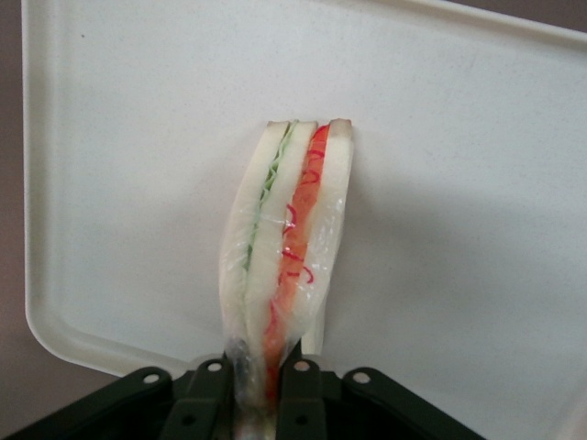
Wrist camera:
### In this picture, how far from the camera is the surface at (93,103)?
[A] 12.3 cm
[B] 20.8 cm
[B] 20.8 cm

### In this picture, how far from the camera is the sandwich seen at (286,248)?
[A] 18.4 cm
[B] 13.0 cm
[B] 13.0 cm

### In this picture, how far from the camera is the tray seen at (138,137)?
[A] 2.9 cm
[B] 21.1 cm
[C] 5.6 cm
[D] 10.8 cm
[B] 21.1 cm

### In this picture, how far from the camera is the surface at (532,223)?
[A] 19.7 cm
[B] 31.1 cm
[A] 19.7 cm

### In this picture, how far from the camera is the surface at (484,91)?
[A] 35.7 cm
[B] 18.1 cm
[B] 18.1 cm

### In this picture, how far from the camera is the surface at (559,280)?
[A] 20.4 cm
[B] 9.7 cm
[A] 20.4 cm

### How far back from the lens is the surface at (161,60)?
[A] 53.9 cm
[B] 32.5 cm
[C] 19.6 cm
[C] 19.6 cm

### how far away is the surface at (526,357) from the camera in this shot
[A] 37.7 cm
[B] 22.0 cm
[B] 22.0 cm

